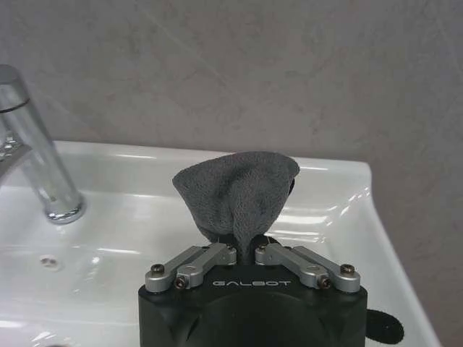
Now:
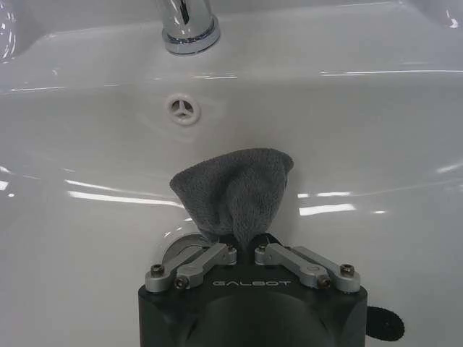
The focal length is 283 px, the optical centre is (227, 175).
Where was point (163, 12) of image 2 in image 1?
[42, 203]
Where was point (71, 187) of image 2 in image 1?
out of view
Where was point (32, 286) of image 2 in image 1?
out of view
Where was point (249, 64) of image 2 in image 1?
[95, 240]
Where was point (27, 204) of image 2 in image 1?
out of view
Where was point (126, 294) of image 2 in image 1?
out of view
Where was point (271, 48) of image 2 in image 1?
[112, 228]
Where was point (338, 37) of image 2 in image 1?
[153, 225]
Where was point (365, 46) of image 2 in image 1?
[165, 234]
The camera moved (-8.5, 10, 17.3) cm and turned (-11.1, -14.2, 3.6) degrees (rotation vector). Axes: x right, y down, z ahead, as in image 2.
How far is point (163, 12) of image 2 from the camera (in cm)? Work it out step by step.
In image 1: (42, 203)
Lens distortion: small
Corrected for the turn = (42, 203) rotated by (11.1, 14.2, -3.6) degrees = (130, 156)
Disparity in y = 156 − 12 = 144 px
Pixels from centre = 156 − 175 = -19 px
Depth = (focal length × move down − pixels from centre × move ahead) ÷ disparity = (283 × 10 − (-19) × 17.3) ÷ 144 = (2830 − (-328.7)) ÷ 144 = 3158.7 ÷ 144 = 21.9 cm
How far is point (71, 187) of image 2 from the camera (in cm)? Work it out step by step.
In image 1: out of view, so can't triangulate
Depth by eye ≈ 29.5 cm
